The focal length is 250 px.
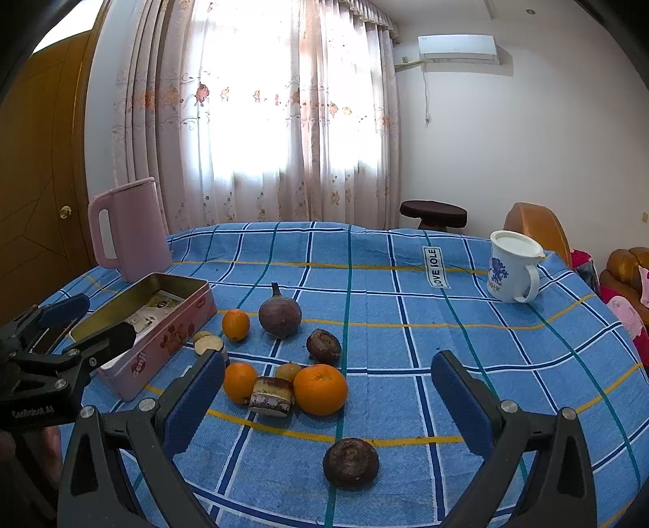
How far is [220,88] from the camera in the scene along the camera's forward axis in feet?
2.918

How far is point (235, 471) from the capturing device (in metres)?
0.137

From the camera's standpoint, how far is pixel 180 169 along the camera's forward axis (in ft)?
2.985

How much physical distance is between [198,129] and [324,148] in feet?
2.897

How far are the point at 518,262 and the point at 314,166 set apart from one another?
58.02 inches

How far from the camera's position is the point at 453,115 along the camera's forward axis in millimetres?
1818

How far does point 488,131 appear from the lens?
1670 mm

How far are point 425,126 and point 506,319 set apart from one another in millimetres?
2478

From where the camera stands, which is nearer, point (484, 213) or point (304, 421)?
point (304, 421)

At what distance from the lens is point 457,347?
253 millimetres

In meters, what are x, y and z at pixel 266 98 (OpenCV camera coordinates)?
(-0.344, -1.027, 1.113)

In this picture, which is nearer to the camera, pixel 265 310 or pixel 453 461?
pixel 453 461

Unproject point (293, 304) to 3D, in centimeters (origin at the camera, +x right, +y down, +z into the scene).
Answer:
(-3.9, 2.9, 28.6)

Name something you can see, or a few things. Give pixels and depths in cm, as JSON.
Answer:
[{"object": "stem", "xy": [276, 290], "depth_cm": 29.6}, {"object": "white mug", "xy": [513, 272], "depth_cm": 30.5}, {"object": "blue checked tablecloth", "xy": [406, 325], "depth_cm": 29.9}]

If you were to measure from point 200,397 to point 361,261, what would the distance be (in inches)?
15.43

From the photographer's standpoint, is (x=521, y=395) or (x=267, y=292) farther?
(x=267, y=292)

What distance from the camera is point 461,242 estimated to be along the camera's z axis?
43.1 centimetres

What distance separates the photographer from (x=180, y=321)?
0.265 meters
